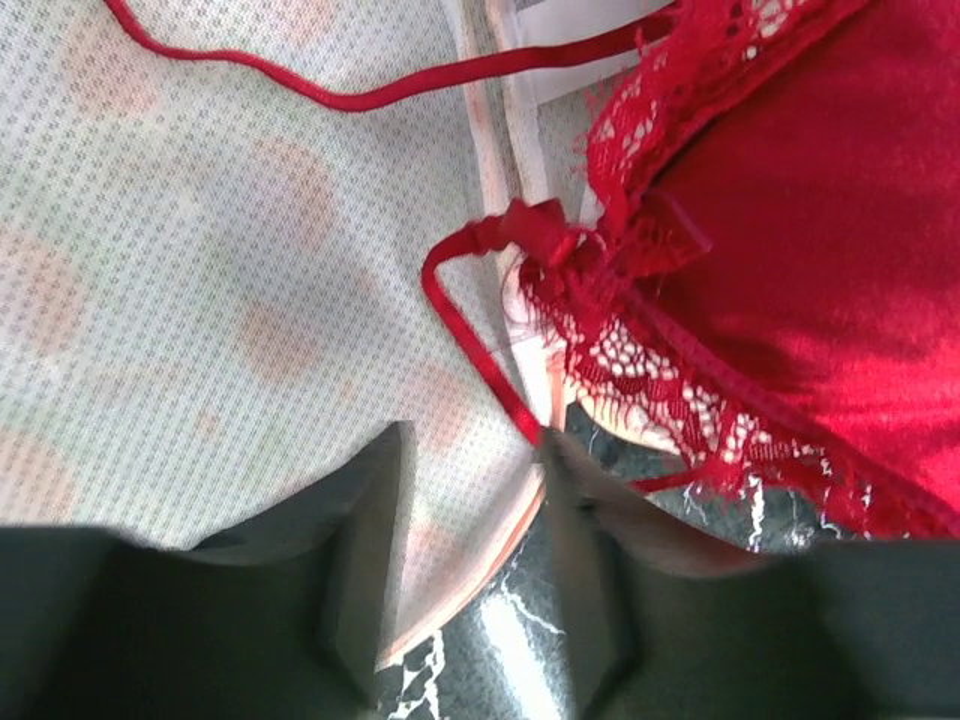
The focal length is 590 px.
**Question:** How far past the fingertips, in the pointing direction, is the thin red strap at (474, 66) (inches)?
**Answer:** 3.1 in.

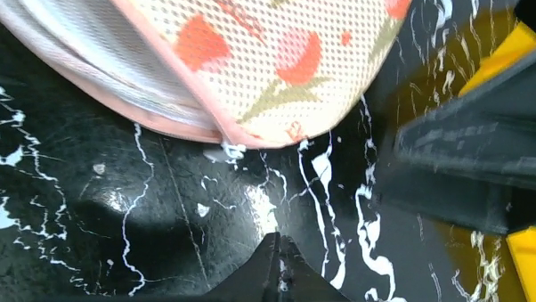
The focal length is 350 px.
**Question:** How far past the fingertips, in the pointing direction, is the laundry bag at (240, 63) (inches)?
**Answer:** 1.4 in.

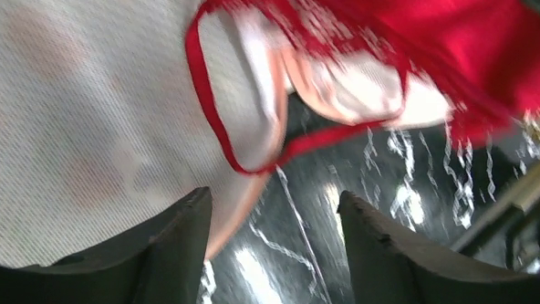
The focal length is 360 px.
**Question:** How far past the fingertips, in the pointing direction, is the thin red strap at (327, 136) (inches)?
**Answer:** 1.8 in.

